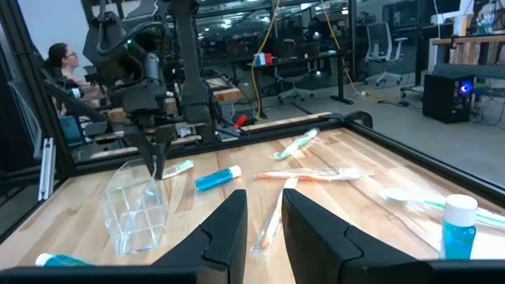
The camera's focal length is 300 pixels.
Straight-line range from the fingertips to the white cap at (461, 203): 226 millimetres.
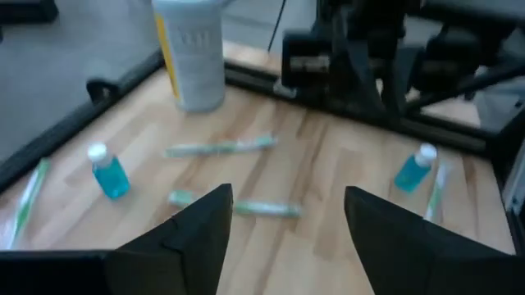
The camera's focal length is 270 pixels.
Straight-line range from the fingertips to the yellow label at (161, 29): 420 millimetres.
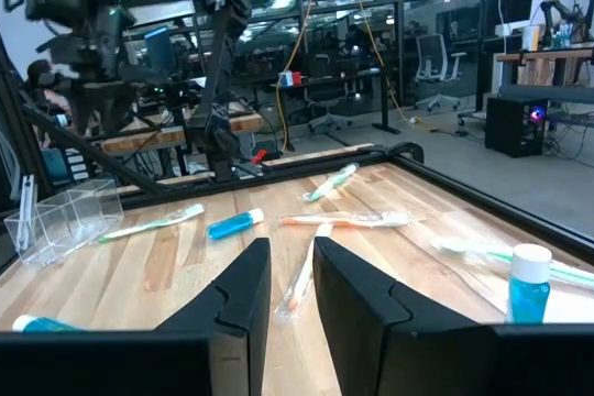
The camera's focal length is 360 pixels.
Straight-line range from the fingertips to the white cap at (531, 254): 226 millimetres.
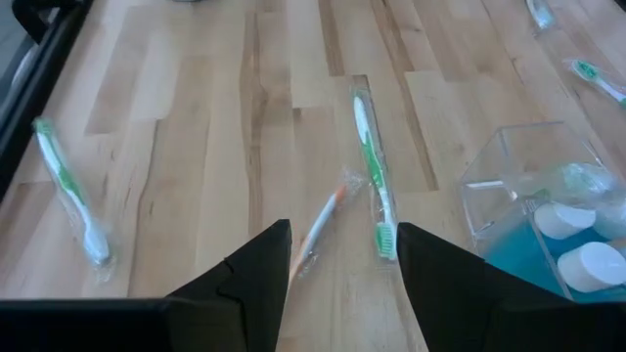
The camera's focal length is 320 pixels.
Straight-line range from the fingertips to the green-and-white toothbrush at (583, 68): 413 millimetres.
